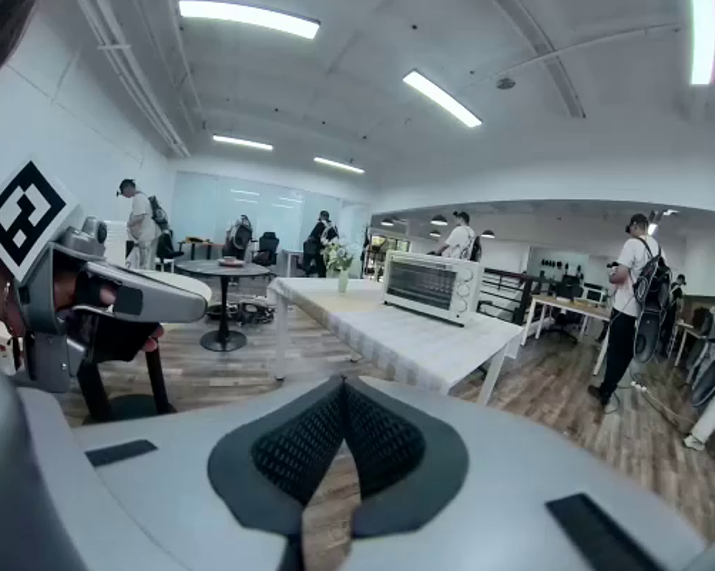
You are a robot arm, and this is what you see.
Q: How far does the point at (383, 349) lie from the point of view of this shot? (in metres) Format: JSON
A: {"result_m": 0.65}
Q: Looking at this photo, what's the depth of the point at (264, 333)? (in metres) Format: JSON
A: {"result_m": 2.38}
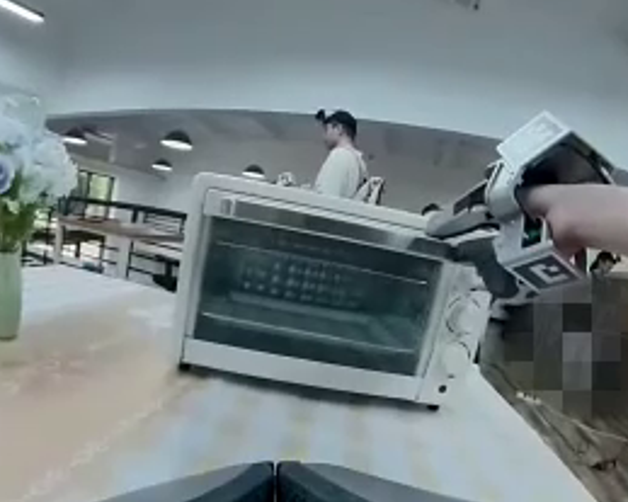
Q: How far does the point at (580, 471) lie from the point of view of this shot? (in metres) Format: JSON
A: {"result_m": 1.90}
Q: Looking at this photo, what's the depth of the point at (241, 49)? (in metres) Format: JSON
A: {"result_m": 3.75}
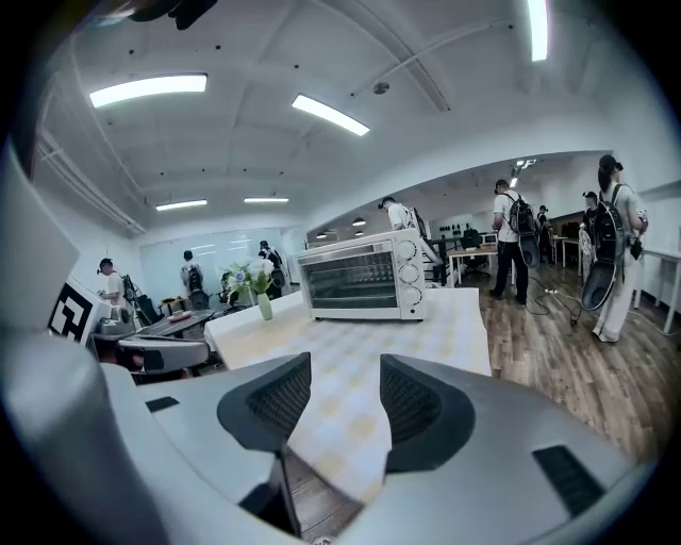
Q: How far does the point at (216, 231) lie from the point of view of this shot? (in metres) Format: JSON
A: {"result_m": 4.10}
Q: Looking at this photo, what's the depth of the point at (444, 374)? (in metres) Format: JSON
A: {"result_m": 0.07}
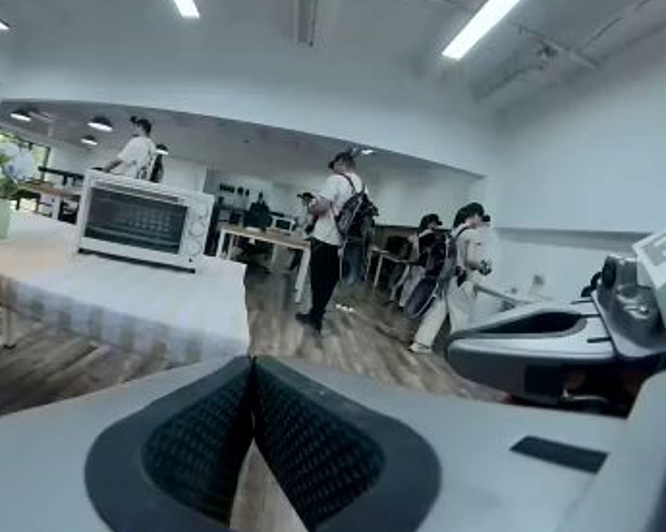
Q: How far does the point at (58, 197) lie from the point of view of this shot? (in metres) Format: JSON
A: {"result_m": 2.57}
Q: Looking at this photo, what's the depth of the point at (356, 359)? (in metres) Format: JSON
A: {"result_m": 2.71}
